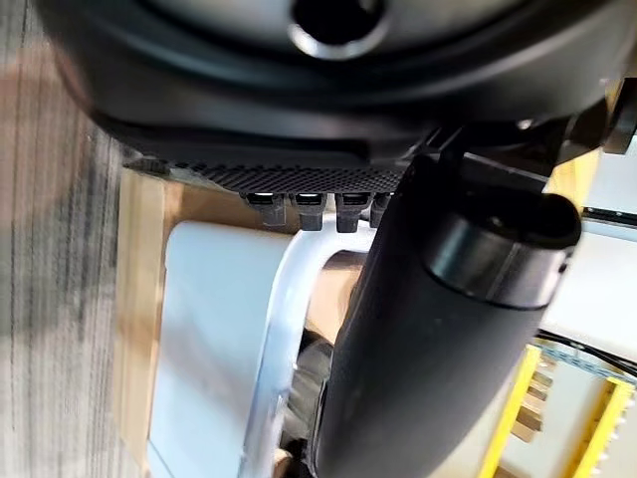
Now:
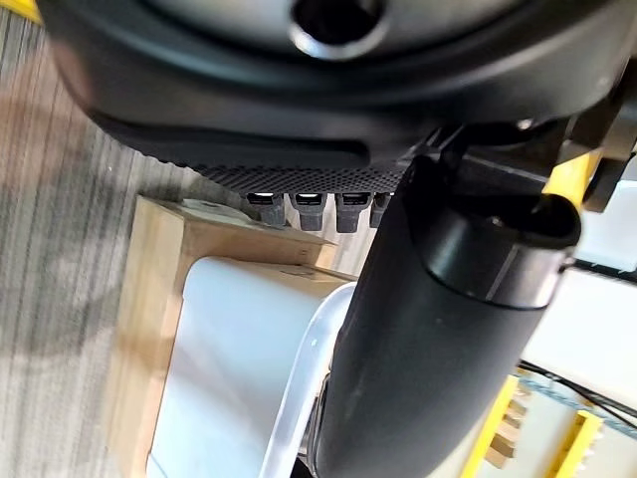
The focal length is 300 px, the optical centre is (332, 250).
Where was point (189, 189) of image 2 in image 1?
hidden
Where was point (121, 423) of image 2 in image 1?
[132, 408]
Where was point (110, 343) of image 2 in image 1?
[111, 327]
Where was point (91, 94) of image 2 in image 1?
on the gripper
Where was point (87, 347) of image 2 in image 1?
[88, 331]
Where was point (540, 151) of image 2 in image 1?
on the gripper
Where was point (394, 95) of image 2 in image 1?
on the gripper
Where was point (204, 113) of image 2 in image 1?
on the gripper
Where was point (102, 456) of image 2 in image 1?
[116, 443]
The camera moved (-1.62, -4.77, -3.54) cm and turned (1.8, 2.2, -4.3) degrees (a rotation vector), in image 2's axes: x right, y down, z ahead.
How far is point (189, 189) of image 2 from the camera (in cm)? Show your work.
Match in image 1: hidden, so can't triangulate
Depth by eye ≈ 59.2 cm
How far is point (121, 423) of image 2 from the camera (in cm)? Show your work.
Match in image 1: (132, 408)
Lens distortion: small
With the camera's turn undone = (132, 408) rotated by (-1.8, -2.2, 4.3) degrees = (99, 408)
Parallax in x = 99 − 121 = -22 px
Pixels from centre = 99 − 332 = -233 px
Depth = (focal length × move right − pixels from centre × move ahead) / parallax = (300 × (-1.62) − (-233) × (-3.54)) / (-22) = (-486 − 824.82) / (-22) = -1310.82 / (-22) = 59.6 cm
